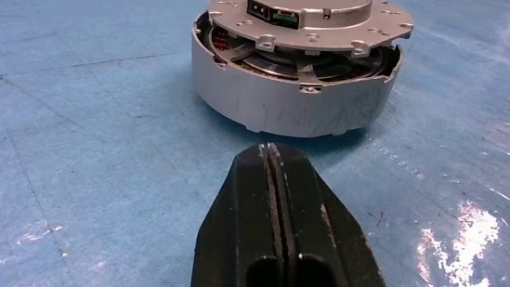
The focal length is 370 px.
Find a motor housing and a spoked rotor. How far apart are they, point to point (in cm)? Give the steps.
Motor housing: at (279, 99), depth ≈ 13.8 cm
Spoked rotor: at (302, 67), depth ≈ 13.8 cm
Offset in the image plane ≈ 1.5 cm
Depth offset = 13.8 - 13.8 = 0.0 cm
Total distance = sqrt(offset in the image plane^2 + depth offset^2) = sqrt(1.5^2 + 0.0^2) = 1.5 cm
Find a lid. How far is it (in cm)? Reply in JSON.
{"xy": [310, 10], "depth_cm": 14.0}
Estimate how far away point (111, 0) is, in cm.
26.5
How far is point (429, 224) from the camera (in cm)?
12.6
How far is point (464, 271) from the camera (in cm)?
11.2
